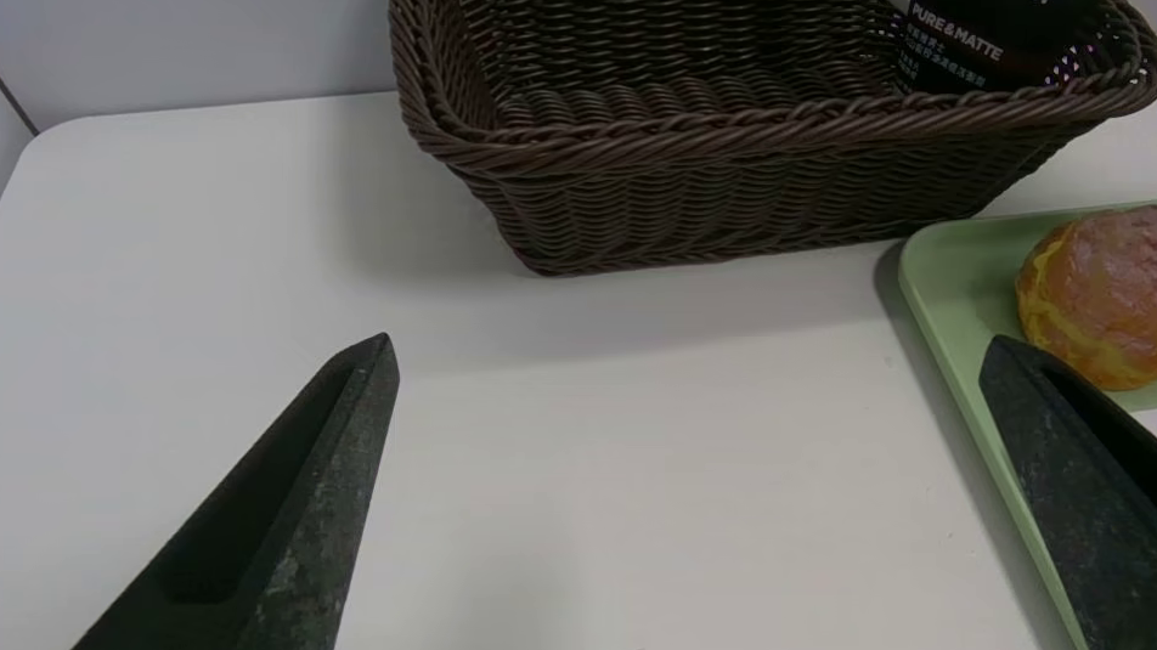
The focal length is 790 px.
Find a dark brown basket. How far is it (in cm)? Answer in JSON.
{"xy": [700, 154], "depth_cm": 27.1}
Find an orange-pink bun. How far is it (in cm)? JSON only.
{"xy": [1126, 294], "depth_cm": 29.2}
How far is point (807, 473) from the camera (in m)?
0.302
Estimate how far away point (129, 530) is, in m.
0.287
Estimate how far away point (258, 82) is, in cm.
43.4
